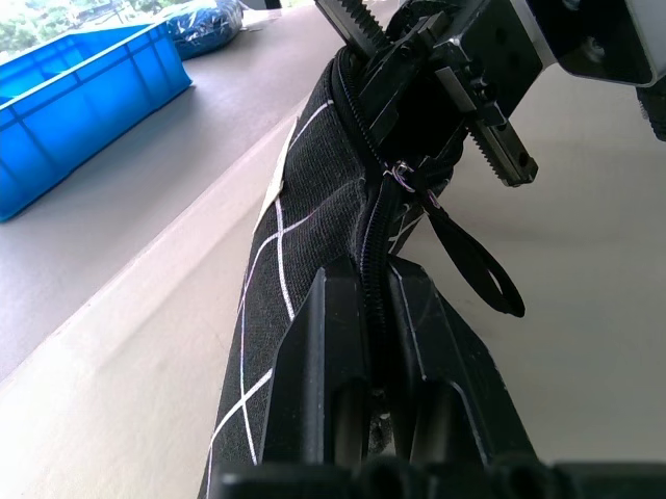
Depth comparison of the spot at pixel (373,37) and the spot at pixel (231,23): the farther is the spot at pixel (231,23).
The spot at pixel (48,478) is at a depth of 17.7 cm.
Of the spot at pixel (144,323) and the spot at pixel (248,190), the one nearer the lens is the spot at pixel (144,323).
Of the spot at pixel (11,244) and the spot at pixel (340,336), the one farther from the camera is the spot at pixel (11,244).
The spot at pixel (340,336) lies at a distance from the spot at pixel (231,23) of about 65.1 cm.
